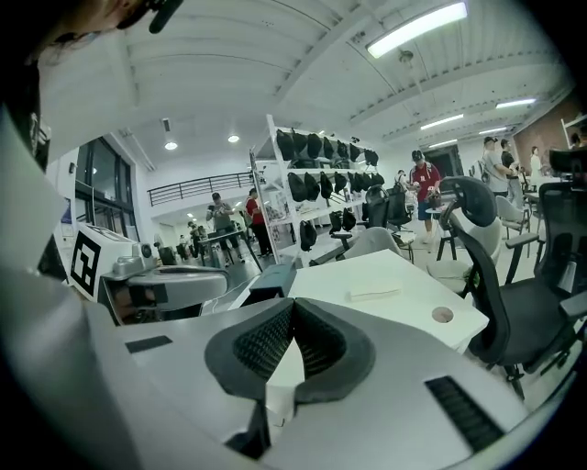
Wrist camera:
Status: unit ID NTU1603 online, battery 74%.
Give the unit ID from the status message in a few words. Unit ID NTU1603
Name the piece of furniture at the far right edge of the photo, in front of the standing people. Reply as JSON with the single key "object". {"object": "office chair"}
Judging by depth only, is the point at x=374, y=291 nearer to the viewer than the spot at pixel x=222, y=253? yep
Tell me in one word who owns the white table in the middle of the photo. Unknown
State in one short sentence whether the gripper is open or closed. The gripper looks closed or nearly closed.
